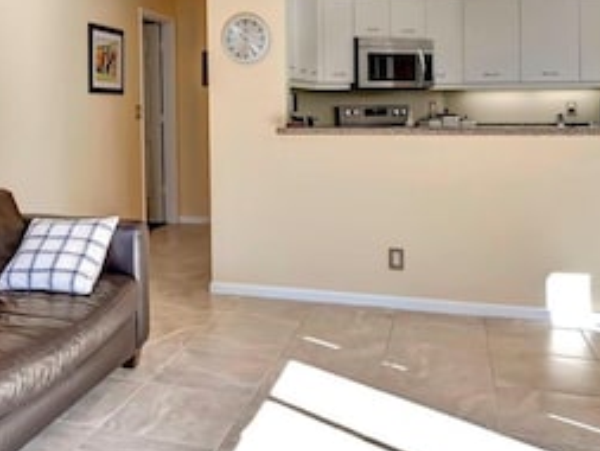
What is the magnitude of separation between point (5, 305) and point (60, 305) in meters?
0.21

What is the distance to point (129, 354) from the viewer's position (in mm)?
3005

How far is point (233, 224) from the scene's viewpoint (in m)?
4.46

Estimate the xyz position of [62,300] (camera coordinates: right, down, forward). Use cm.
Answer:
(-92, 29, 266)

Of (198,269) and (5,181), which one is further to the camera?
(198,269)

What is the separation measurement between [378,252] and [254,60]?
1.35m

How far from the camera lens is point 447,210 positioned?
426cm

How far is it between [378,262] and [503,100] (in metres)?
3.27

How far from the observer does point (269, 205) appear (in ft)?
14.5

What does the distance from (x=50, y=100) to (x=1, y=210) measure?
70.3 inches

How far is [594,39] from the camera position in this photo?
6.52 m

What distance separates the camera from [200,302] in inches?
169

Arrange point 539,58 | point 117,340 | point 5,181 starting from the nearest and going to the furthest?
1. point 117,340
2. point 5,181
3. point 539,58

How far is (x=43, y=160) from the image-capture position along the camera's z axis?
4458 millimetres

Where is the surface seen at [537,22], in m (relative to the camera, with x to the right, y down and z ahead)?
(1.99, -1.79, 6.52)

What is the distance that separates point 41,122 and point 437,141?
2.46 meters

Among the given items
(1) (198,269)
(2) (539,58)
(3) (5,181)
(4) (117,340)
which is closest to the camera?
(4) (117,340)

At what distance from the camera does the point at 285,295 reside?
445cm

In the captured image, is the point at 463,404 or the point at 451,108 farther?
the point at 451,108

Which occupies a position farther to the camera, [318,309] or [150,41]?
[150,41]

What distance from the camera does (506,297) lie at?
427 centimetres

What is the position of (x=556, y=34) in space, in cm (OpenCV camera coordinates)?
(214, -168, 654)

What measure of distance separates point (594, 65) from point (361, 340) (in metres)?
4.07
